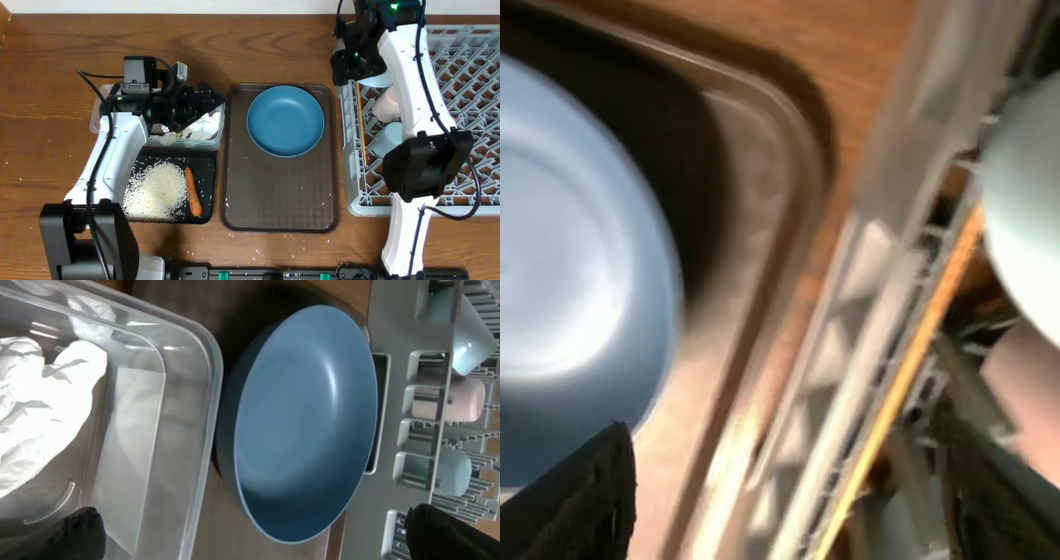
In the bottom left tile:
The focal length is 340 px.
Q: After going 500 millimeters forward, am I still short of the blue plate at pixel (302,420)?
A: no
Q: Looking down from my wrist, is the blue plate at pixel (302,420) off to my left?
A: no
